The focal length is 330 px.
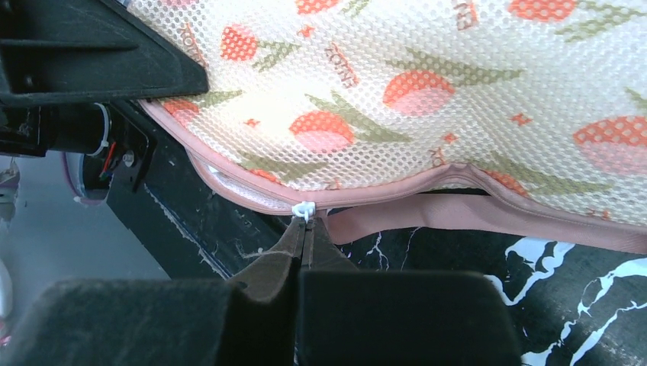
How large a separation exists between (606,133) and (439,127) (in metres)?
0.05

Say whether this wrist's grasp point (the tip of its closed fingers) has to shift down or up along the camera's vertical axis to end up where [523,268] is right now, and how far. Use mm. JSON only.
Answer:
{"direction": "down", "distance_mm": 25}

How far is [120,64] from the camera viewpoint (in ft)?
0.51

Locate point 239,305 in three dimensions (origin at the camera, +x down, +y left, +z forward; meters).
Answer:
(0.014, 0.010, 0.040)

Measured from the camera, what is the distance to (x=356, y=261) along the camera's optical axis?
0.738ft

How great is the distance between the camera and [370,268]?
0.721 ft

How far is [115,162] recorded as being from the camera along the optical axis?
0.40 m

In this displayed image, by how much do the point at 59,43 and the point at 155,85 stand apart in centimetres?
4.0

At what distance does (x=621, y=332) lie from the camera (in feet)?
0.50

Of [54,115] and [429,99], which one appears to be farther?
[54,115]

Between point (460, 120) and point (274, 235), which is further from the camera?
point (274, 235)

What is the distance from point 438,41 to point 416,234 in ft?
0.38

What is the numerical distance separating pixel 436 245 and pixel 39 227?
0.62 m

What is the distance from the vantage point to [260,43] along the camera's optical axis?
154 mm

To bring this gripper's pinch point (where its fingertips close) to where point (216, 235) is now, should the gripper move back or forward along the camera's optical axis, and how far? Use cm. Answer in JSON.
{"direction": "forward", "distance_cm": 15.4}

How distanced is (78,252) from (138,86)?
0.41 metres

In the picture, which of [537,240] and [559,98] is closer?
[559,98]

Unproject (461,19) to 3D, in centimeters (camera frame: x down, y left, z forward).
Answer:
(-6.2, -5.1, 12.1)

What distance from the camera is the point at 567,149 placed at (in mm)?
114

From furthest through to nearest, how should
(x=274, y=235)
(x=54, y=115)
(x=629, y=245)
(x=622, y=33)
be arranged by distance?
(x=54, y=115) → (x=274, y=235) → (x=629, y=245) → (x=622, y=33)

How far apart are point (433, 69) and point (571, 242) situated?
112 millimetres

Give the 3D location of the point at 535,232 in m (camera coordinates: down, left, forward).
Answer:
(0.024, -0.109, 0.169)

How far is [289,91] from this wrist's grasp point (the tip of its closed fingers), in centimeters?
6.3

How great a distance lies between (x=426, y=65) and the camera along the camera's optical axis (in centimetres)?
13.2

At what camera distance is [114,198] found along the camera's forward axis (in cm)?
40.1

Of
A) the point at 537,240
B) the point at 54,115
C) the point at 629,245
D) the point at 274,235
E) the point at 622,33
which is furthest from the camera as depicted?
the point at 54,115

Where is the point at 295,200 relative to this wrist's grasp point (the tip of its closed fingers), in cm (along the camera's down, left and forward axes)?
(-1.1, 0.5, -0.2)
